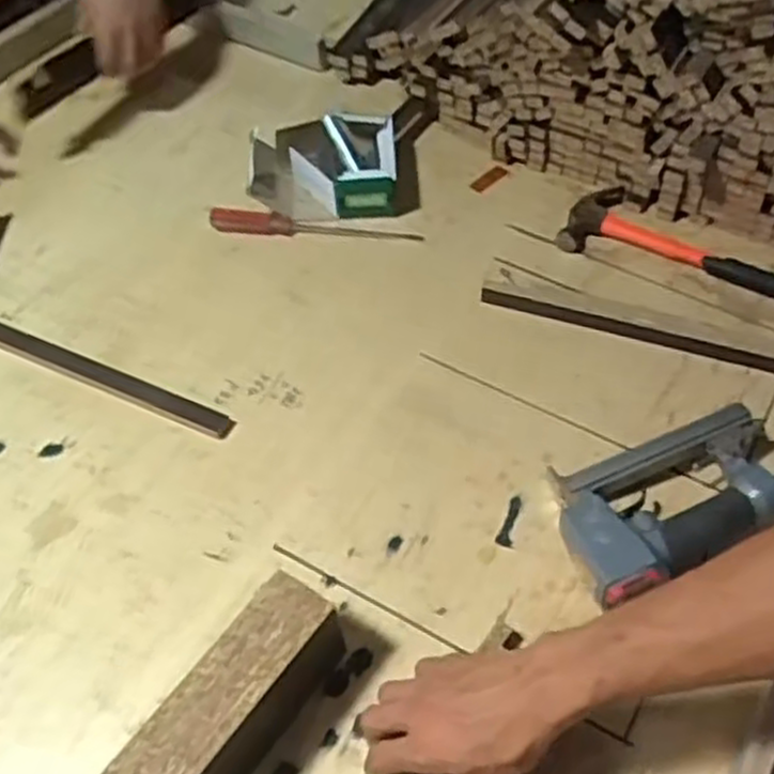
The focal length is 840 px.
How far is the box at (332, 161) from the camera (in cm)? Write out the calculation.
Edge pixels: (250, 166), (397, 166)
Real span across the view ≈ 15.9 cm
Apparent span = 397 - 250 = 147 px
Distance from the camera = focal length × real span / apparent span = 840 × 15.9 / 147 = 90.9 cm
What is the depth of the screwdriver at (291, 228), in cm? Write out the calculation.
Edge pixels: (209, 219), (424, 238)
Real span across the view ≈ 22.8 cm
Apparent span = √((424 - 209)² + (238 - 219)²) = 216 px
Distance from the camera = focal length × real span / apparent span = 840 × 22.8 / 216 = 88.7 cm
